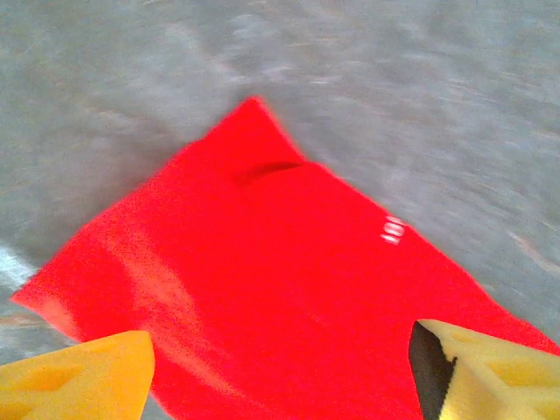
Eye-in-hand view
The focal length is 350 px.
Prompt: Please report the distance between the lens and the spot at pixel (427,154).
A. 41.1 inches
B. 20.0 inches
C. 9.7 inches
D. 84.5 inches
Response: C. 9.7 inches

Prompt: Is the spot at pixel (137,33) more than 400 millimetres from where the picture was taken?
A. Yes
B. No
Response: B. No

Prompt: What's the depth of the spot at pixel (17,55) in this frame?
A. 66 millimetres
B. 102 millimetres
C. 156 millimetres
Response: C. 156 millimetres

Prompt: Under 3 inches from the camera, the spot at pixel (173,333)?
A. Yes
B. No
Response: B. No

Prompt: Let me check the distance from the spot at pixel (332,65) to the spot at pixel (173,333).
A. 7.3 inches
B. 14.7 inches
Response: A. 7.3 inches

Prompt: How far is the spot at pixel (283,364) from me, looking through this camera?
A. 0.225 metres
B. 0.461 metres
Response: A. 0.225 metres

